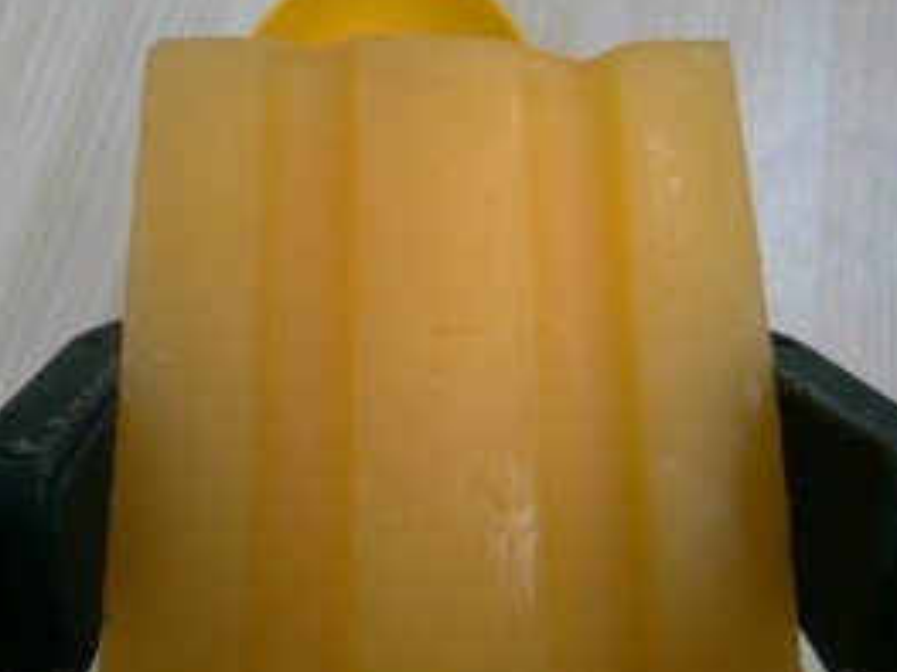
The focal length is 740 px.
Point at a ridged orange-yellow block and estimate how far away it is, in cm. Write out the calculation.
Location: (455, 513)
Endpoints: (124, 380), (769, 380)
Size in the image = 769 - 124 = 645 px
Real size ≈ 6.6 cm
Depth = focal length × real size / size in the image = 740 × 6.6 / 645 = 7.6 cm
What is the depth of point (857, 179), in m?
0.20
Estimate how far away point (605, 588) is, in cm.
7.2
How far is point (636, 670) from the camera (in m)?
0.07
